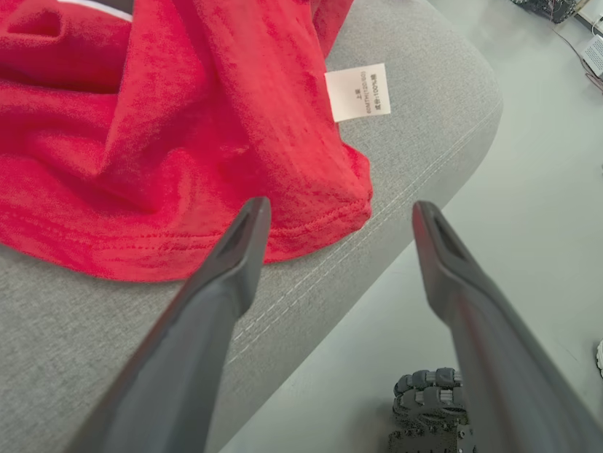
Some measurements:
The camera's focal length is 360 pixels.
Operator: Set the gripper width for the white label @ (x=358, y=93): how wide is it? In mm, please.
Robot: 30 mm
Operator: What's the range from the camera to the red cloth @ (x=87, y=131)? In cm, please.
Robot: 13.6 cm
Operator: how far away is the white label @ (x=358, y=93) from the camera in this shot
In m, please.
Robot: 0.181 m
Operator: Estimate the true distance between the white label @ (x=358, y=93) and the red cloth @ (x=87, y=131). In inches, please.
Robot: 4.8 in
